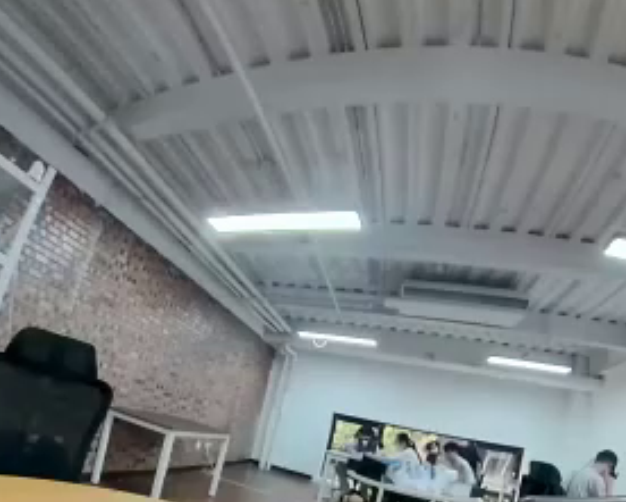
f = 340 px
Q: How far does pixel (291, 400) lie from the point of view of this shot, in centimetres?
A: 543.1 centimetres
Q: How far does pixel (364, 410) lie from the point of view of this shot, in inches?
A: 204.5 inches
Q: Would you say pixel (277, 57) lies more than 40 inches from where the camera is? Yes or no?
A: yes
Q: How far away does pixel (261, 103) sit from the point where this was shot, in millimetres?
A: 1944 millimetres
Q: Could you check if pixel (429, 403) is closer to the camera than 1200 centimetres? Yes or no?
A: yes
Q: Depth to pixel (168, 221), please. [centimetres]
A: 298.0 centimetres
